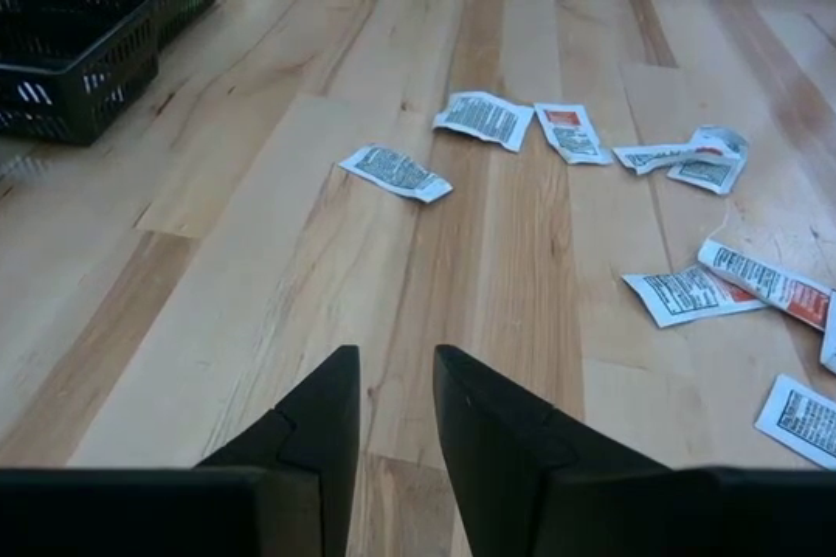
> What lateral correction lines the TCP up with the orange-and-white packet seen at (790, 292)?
right: 18.7 cm
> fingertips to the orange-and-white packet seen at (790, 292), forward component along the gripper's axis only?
11.4 cm
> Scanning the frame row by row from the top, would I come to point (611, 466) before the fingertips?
no
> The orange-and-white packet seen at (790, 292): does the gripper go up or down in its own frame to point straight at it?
down
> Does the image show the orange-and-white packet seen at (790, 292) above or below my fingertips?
above
